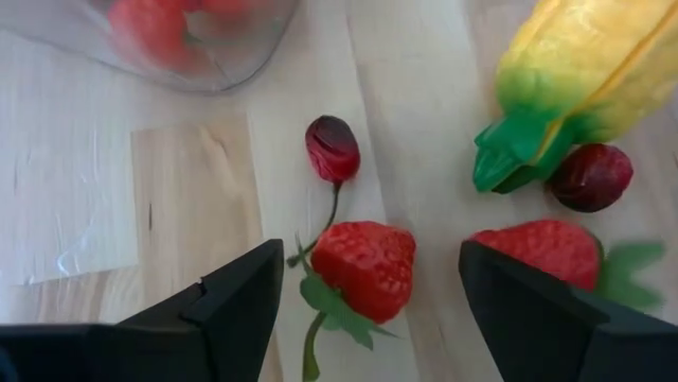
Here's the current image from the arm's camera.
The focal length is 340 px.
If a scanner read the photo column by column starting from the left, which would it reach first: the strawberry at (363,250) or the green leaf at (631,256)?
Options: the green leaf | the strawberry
the strawberry
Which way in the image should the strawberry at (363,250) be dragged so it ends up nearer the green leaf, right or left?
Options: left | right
right
